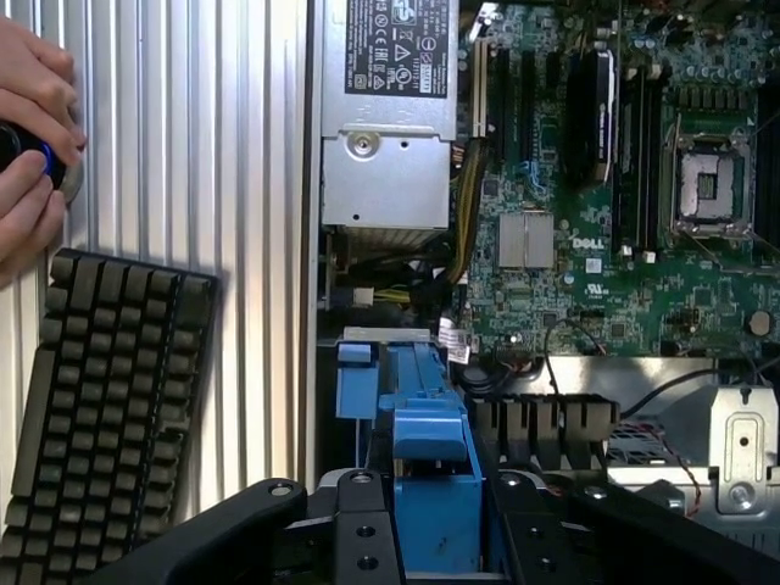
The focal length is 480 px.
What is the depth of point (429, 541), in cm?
12.4
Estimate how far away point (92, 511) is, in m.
0.366
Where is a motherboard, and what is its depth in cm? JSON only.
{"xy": [609, 207], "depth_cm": 39.5}
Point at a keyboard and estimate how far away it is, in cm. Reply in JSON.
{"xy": [104, 404], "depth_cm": 36.7}
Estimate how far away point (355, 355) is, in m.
0.244
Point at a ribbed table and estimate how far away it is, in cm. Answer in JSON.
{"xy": [245, 183], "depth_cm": 40.1}
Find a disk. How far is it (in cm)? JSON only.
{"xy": [433, 463], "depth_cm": 12.9}
